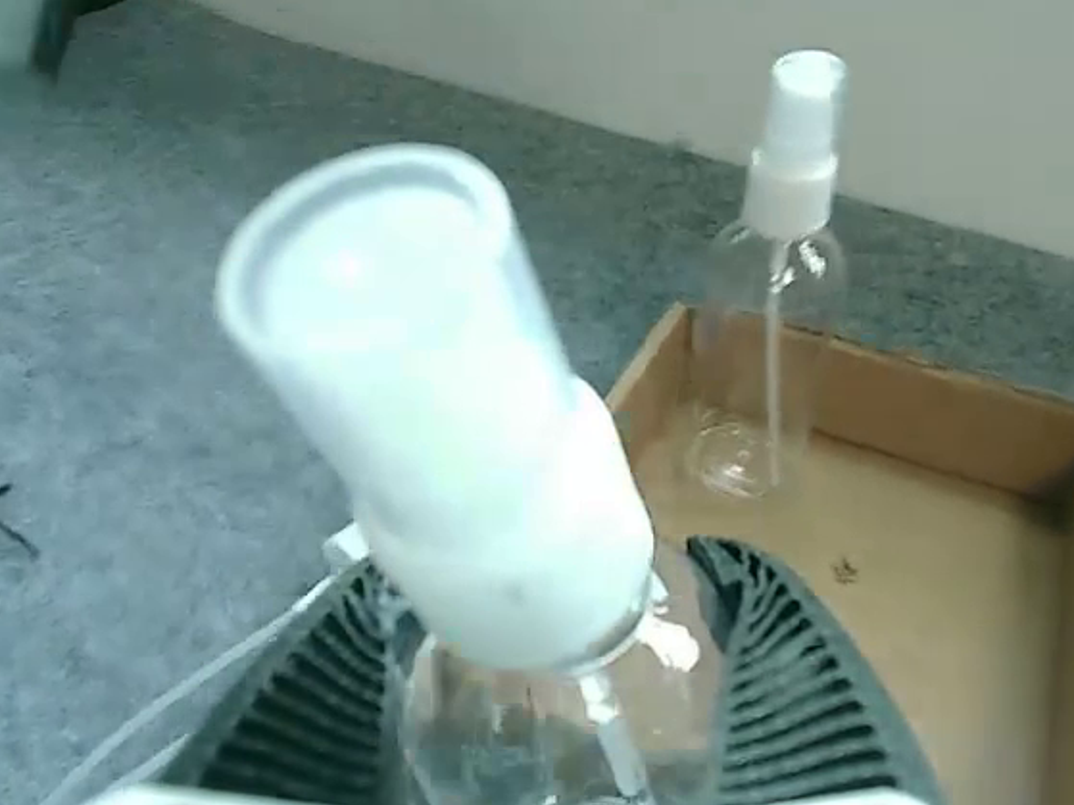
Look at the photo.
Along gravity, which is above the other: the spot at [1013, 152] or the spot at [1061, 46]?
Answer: the spot at [1061, 46]
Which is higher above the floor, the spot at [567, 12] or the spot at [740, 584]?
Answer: the spot at [740, 584]
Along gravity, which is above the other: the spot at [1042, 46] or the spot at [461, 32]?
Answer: the spot at [1042, 46]
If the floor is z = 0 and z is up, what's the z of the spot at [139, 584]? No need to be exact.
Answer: about 0 inches
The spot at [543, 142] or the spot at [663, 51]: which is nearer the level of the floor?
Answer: the spot at [543, 142]
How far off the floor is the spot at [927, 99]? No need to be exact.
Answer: about 2 inches
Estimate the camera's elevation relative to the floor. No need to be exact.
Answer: about 9 inches
